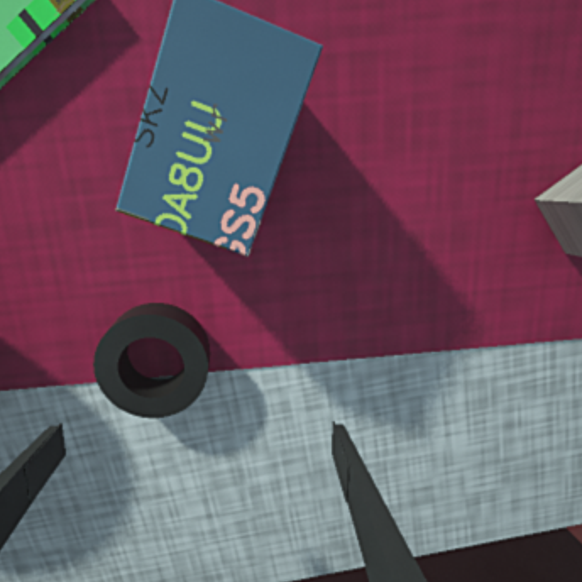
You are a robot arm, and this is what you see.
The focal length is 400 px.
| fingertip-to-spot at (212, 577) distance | 168 millimeters |
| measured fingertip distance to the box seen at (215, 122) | 109 millimeters |
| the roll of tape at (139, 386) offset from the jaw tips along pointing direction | 57 millimeters |
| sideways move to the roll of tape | 38 millimeters to the left |
